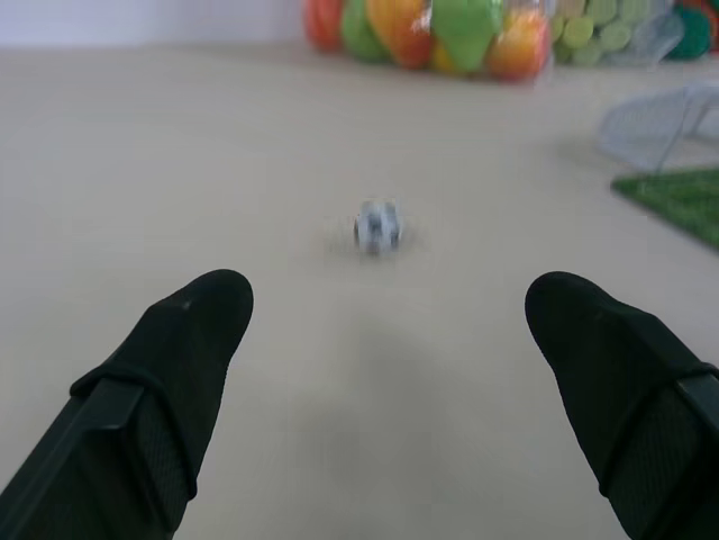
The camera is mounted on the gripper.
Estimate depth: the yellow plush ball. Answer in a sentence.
I can't answer that: there isn't a yellow plush ball in the photo.
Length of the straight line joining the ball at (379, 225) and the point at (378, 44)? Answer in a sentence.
The real-world distance between the ball at (379, 225) and the point at (378, 44) is approximately 414 millimetres.
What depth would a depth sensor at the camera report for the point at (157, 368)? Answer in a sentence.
In camera coordinates, the point at (157, 368) has a depth of 65 millimetres.
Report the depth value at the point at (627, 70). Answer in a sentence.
The distance between the camera and the point at (627, 70) comes out to 580 millimetres.
